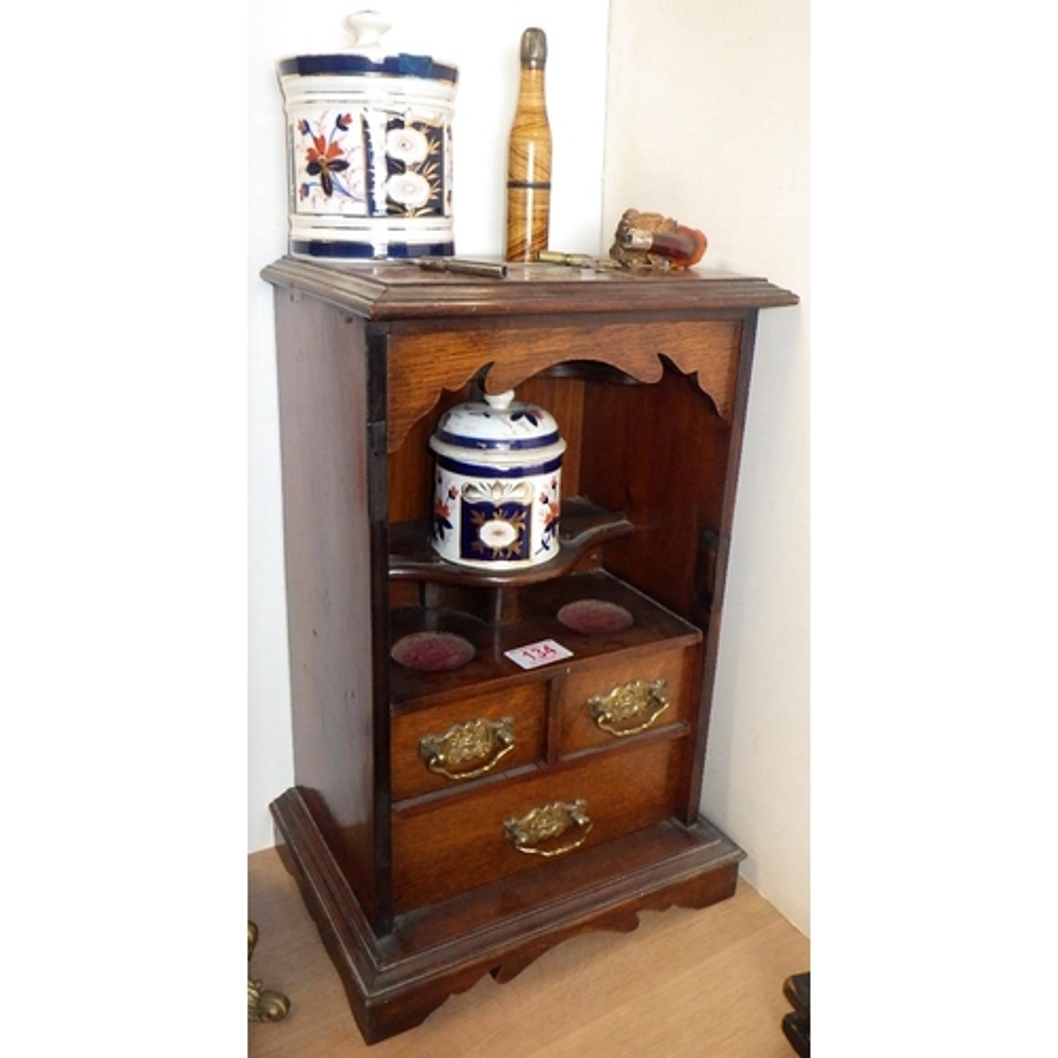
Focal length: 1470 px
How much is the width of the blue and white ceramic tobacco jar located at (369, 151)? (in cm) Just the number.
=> 10.2
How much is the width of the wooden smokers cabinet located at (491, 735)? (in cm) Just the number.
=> 28.5
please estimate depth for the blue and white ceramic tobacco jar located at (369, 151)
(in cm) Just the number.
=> 91.1
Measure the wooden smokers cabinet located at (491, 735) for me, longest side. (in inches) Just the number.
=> 19.1
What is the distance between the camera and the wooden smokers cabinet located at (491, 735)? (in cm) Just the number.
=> 96.5
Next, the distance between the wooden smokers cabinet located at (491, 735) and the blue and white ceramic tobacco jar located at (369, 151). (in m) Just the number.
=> 0.381
